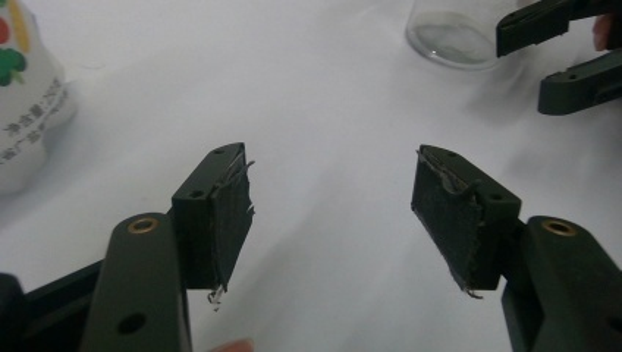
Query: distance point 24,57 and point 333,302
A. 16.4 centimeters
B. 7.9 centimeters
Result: A
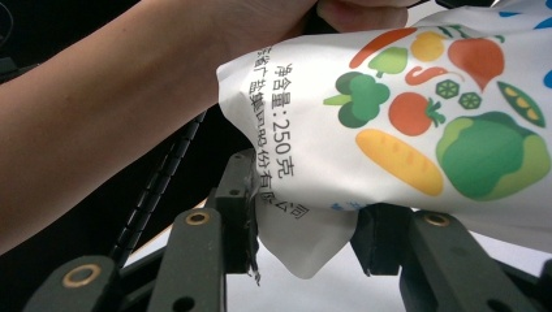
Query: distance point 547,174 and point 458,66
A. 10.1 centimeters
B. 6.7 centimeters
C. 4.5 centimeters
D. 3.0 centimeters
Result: D
